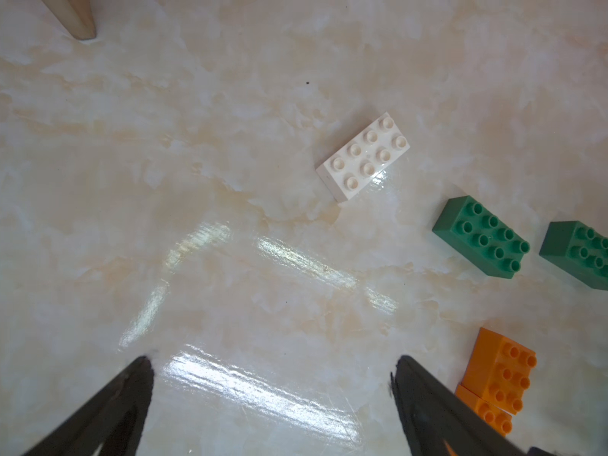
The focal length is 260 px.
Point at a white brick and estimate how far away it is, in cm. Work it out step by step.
Position in the image: (363, 158)
Opposite edges: (327, 188), (399, 129)
Span in the image = √((399 - 327)² + (188 - 129)²) = 93 px
Actual span ≈ 6.7 cm
Depth = focal length × actual span / span in the image = 260 × 6.7 / 93 = 18.7 cm
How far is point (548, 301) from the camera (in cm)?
22.4
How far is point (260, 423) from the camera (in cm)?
18.7
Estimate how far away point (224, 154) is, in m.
0.193
